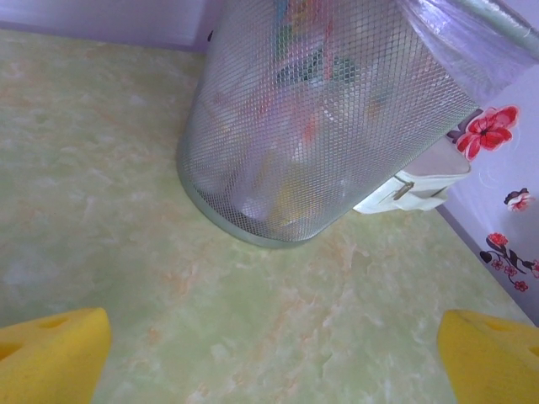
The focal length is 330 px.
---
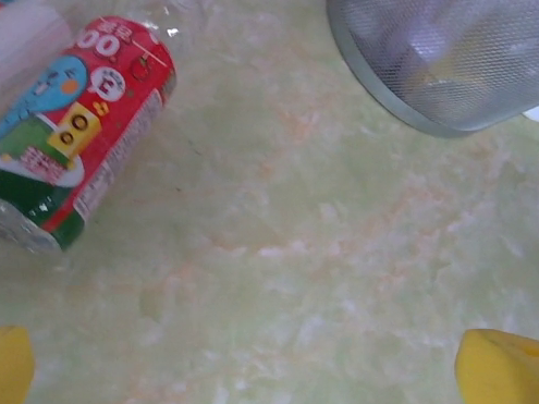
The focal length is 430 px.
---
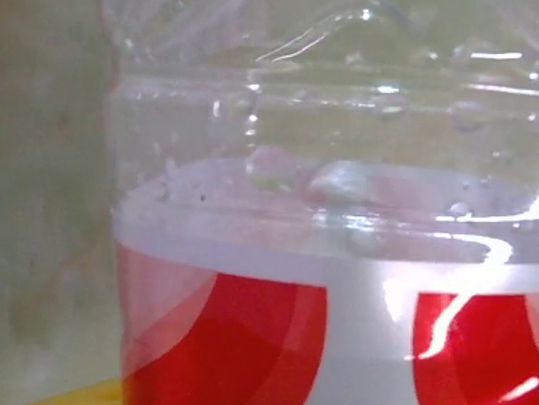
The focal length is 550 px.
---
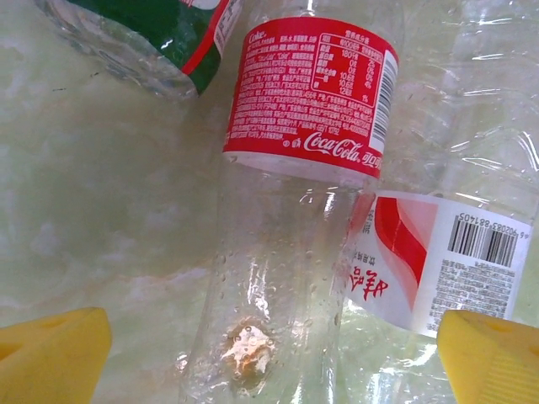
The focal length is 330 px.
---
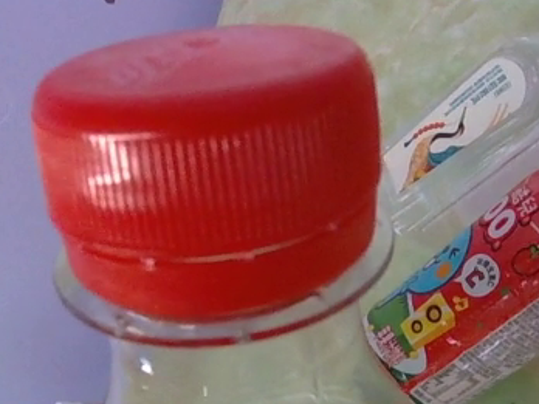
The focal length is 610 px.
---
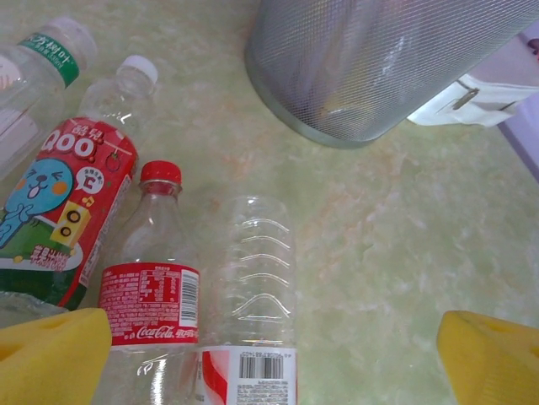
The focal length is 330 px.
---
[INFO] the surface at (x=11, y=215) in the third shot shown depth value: 8 in
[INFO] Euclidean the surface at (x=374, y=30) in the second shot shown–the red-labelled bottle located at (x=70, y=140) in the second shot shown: 10 in
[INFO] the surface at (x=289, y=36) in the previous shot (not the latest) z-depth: 3 in
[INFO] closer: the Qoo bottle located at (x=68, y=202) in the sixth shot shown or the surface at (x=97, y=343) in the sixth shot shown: The surface at (x=97, y=343) in the sixth shot shown
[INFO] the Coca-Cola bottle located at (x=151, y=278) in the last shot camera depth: 8 in
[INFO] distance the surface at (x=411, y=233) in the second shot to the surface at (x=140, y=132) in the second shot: 9 in
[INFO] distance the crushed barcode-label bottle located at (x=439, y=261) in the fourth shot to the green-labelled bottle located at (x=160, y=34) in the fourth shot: 5 in
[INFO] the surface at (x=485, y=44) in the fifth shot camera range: 14 in
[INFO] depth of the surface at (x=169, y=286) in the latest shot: 8 in
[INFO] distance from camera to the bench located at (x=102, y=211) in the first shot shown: 12 in
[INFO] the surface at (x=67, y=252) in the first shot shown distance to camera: 10 in
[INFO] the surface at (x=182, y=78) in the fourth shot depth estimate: 4 in
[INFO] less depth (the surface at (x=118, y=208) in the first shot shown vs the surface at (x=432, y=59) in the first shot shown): The surface at (x=432, y=59) in the first shot shown
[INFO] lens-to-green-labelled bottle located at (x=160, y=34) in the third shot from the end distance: 4 in
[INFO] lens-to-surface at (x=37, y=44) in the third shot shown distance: 8 in
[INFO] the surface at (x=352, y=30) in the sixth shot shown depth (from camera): 10 in
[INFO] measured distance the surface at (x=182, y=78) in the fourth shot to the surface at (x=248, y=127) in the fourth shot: 1 in
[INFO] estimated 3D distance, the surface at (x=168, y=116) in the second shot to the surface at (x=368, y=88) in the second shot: 7 in
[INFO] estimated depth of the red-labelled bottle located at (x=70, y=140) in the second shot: 7 in
